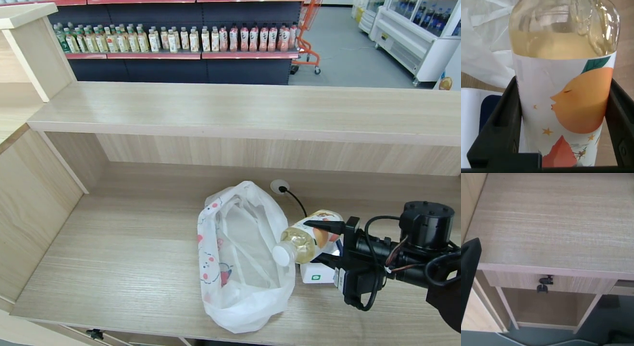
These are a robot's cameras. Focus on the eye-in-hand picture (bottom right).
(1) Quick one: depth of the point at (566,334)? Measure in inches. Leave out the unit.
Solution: 39.6
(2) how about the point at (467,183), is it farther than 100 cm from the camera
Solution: No
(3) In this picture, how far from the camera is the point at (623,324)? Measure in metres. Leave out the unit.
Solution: 1.042
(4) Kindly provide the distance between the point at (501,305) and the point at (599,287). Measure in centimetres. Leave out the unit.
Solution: 40.7
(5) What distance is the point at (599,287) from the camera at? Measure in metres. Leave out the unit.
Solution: 0.482
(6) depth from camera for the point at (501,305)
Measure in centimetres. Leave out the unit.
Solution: 75.8
